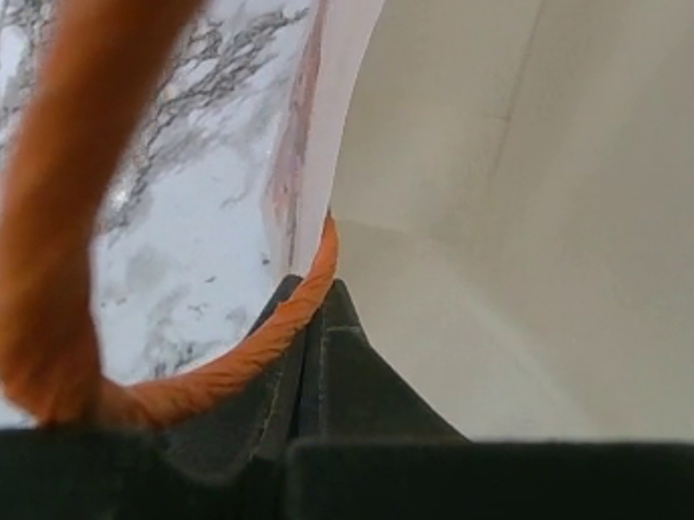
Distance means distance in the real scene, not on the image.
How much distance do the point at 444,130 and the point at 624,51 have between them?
0.215 feet

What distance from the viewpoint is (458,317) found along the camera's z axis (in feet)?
0.955

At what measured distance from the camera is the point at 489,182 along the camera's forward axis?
0.288m

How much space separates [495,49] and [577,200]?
6.0 centimetres

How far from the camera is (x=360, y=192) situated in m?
0.286

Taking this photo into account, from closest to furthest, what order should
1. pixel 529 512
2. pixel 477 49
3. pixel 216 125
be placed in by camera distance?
pixel 529 512, pixel 477 49, pixel 216 125

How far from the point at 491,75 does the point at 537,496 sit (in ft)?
0.843

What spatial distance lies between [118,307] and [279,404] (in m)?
0.381

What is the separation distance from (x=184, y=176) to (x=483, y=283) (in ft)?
0.690

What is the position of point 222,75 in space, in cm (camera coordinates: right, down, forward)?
(-6.8, -10.2, 43.0)

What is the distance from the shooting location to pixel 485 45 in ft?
0.889

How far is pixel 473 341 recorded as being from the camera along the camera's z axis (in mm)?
289

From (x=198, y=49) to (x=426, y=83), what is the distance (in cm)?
20.1

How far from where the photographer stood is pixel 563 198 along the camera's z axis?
27.2cm

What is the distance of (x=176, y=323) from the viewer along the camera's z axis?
1.460 ft

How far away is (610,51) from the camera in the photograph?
25.6 cm

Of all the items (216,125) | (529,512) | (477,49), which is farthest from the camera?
(216,125)

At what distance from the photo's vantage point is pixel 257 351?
10.6 cm

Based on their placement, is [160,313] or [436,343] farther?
[160,313]

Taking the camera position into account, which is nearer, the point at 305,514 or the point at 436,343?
the point at 305,514

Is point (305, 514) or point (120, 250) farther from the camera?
point (120, 250)

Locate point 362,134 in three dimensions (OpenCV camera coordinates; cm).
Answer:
(0.5, -4.5, 27.9)

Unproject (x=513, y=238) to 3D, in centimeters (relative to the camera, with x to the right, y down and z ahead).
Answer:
(6.0, -0.8, 28.5)
